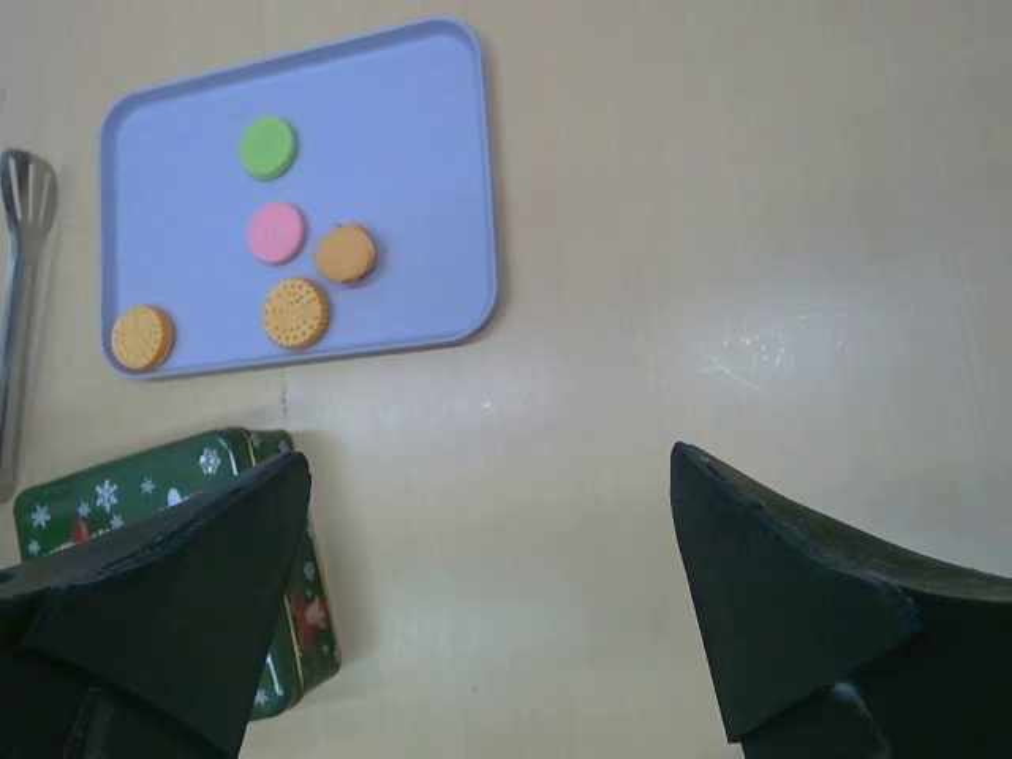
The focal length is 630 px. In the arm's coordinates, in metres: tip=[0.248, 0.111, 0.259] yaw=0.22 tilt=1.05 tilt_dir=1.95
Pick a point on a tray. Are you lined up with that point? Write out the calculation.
Tray: at (385, 106)
Spot straight below the gripper: (604, 475)
Offset right in the picture ≈ -0.143 m
Offset up in the picture ≈ 0.257 m
Picture right, in the arm's axes = (cos(yaw), sin(yaw)) = (cos(0.22), sin(0.22)) = (0.976, 0.218)
Picture up, in the arm's axes = (-sin(yaw), cos(yaw)) = (-0.218, 0.976)
Move = offset right · picture right + offset up · picture up = -0.143 · (0.976, 0.218) + 0.257 · (-0.218, 0.976) = (-0.196, 0.220) m
New position = tip + move = (0.248, 0.111) + (-0.196, 0.220) = (0.052, 0.331) m
Distance to move = √((-0.196)² + 0.220²) = 0.295 m
Lined up (within 0.02 m)? 0.295 ≥ 0.02, so no
